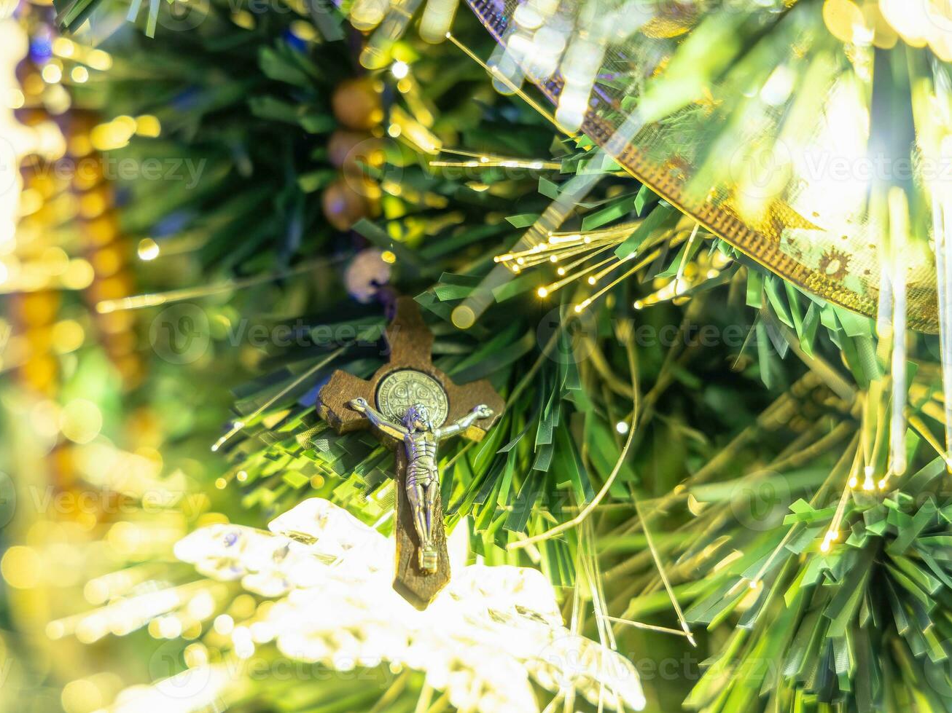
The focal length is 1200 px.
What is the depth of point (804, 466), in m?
0.188
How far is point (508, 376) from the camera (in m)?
0.189
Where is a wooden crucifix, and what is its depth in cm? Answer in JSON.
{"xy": [413, 439], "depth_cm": 17.0}
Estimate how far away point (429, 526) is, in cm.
16.4
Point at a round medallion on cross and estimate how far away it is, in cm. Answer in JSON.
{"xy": [411, 395], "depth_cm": 17.6}
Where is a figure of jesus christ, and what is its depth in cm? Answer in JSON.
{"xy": [420, 463], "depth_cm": 16.7}
